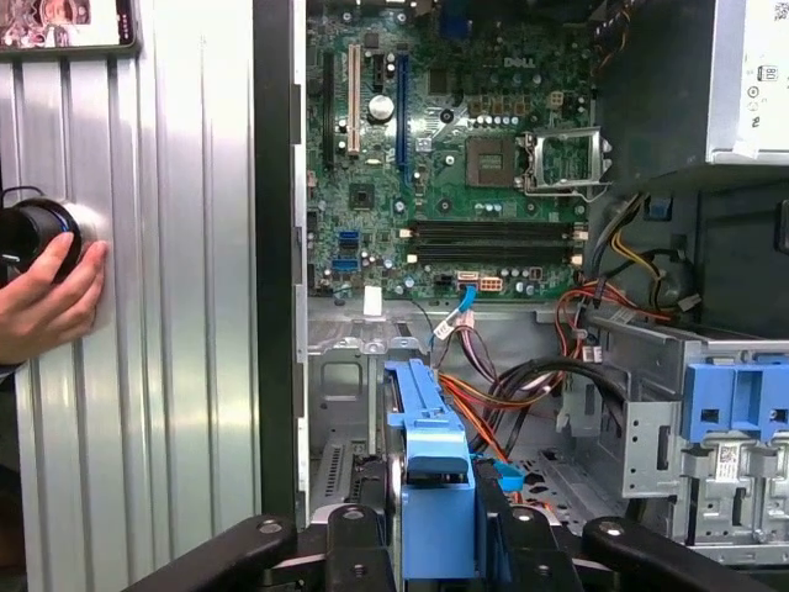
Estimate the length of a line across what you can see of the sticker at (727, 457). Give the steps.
Physical span ≈ 2.3 cm
Edges: (726, 480), (729, 444)
Span in pixels = √((729 − 726)² + (480 − 444)²) = 36 px
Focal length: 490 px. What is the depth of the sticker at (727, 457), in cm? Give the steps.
Depth = focal length × physical span ÷ span in pixels = 490 × 2.3 ÷ 36 = 31.3 cm
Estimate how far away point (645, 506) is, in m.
0.32
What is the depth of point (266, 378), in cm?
26.8
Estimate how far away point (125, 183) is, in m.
0.42
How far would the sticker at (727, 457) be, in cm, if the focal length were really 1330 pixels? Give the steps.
Depth = focal length × physical span ÷ span in pixels = 1330 × 2.3 ÷ 36 = 85.0 cm
